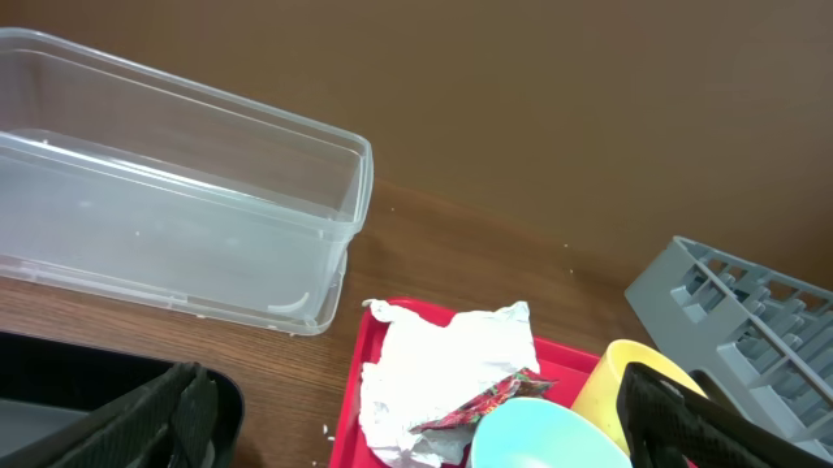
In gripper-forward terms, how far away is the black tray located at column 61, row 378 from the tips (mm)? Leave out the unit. 89
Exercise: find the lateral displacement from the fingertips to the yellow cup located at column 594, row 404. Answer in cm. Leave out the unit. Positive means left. -12.2
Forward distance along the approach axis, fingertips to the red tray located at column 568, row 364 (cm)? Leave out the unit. 23.4
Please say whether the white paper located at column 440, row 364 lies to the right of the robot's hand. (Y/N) Y
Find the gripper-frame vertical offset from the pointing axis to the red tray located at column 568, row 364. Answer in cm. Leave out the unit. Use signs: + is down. 21.3
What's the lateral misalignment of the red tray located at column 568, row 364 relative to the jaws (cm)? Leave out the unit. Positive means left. -14.3
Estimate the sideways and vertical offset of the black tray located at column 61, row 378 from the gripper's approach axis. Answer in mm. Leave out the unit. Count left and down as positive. (182, 89)
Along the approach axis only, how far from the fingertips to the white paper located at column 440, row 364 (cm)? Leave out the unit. 17.0
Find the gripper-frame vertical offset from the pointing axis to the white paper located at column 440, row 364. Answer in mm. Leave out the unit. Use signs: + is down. 154
